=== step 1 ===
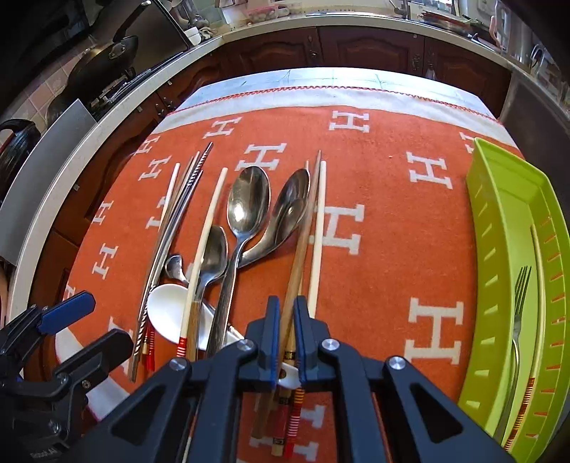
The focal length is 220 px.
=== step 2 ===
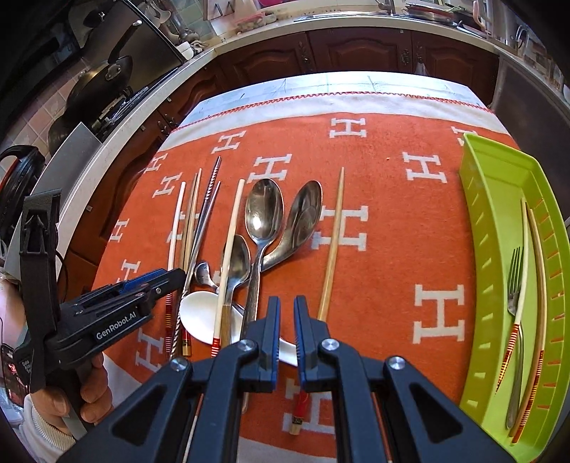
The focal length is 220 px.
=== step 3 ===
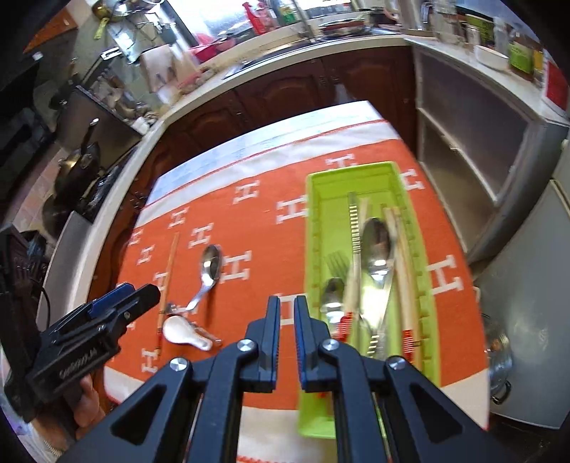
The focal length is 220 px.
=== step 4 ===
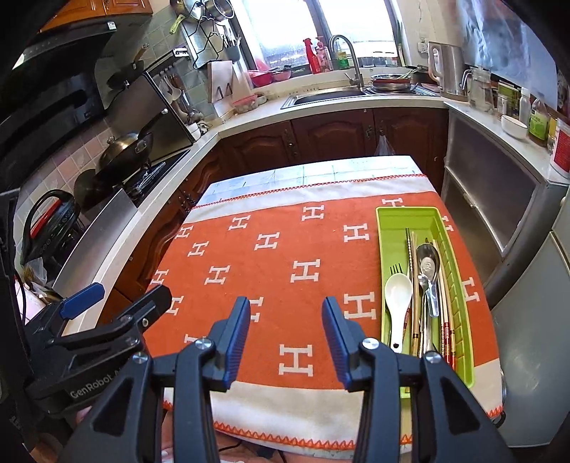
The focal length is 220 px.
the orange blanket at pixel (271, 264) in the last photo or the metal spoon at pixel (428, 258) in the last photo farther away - The orange blanket
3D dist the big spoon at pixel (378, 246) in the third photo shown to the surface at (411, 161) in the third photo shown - 7.1 in
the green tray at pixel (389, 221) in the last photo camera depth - 14.0 in
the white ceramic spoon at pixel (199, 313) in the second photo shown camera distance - 6.4 in
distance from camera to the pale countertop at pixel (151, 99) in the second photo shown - 14.7 in
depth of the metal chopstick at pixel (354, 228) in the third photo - 9.5 in
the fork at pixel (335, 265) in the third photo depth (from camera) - 9.9 in
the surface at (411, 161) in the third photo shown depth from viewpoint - 11.2 in
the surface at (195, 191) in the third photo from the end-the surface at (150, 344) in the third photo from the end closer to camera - The surface at (150, 344) in the third photo from the end
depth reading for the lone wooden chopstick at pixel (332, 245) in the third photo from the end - 7.0 in
